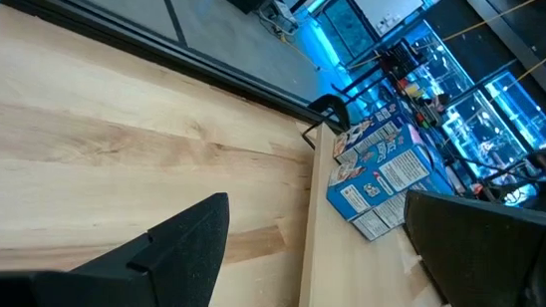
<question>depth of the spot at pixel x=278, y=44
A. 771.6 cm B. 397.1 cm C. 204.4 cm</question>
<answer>B.</answer>
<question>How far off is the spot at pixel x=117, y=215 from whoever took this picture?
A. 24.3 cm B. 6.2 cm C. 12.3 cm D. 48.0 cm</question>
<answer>A.</answer>
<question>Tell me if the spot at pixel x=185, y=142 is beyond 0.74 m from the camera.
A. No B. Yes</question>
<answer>A.</answer>
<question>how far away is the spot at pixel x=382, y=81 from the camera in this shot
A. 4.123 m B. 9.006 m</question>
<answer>A.</answer>
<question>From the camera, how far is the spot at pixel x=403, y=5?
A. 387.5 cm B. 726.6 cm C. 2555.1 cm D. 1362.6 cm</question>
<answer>A.</answer>
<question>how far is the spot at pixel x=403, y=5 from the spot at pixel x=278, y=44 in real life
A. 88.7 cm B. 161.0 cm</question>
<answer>B.</answer>
